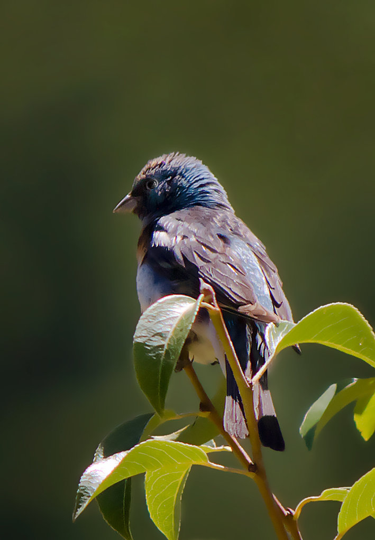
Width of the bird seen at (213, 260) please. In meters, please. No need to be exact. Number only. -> 0.05
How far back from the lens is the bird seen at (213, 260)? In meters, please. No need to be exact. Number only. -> 0.37
